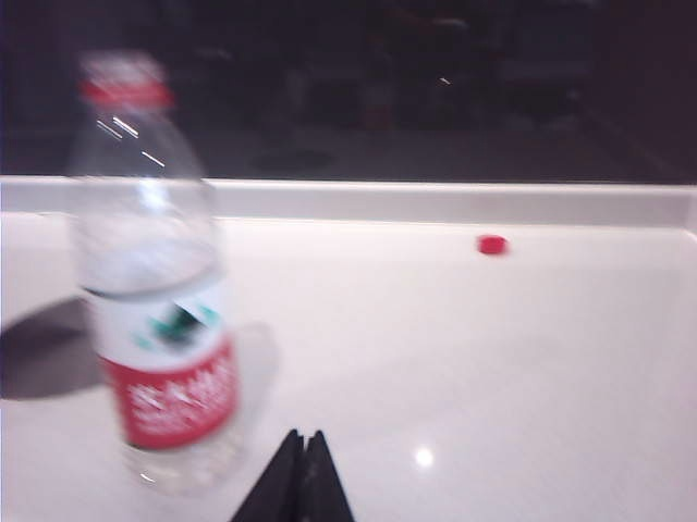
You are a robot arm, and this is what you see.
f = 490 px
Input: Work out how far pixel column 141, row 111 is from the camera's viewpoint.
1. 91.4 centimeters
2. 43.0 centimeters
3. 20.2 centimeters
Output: 3
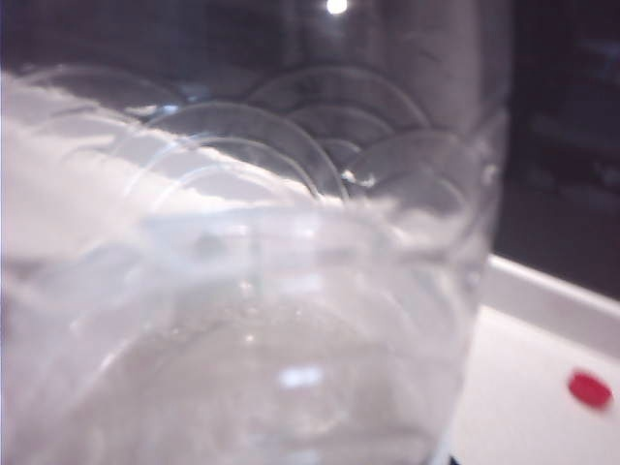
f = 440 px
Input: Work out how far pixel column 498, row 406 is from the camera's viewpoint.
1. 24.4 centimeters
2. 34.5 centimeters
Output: 2
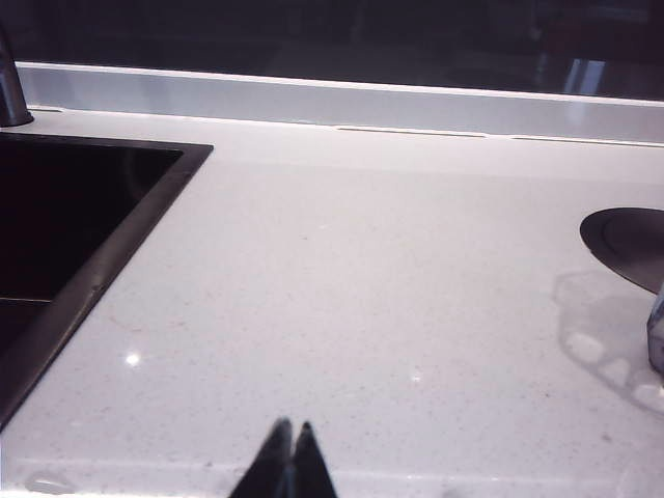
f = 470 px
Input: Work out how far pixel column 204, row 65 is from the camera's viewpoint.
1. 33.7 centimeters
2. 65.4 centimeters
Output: 2
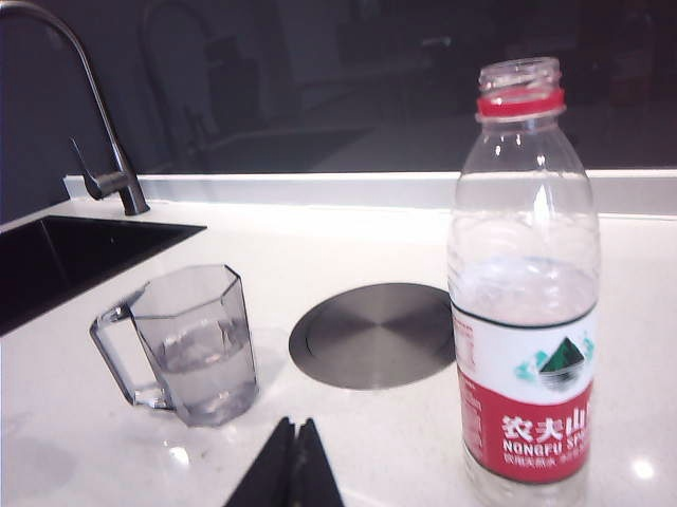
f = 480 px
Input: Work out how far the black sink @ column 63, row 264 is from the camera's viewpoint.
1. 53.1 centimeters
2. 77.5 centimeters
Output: 2
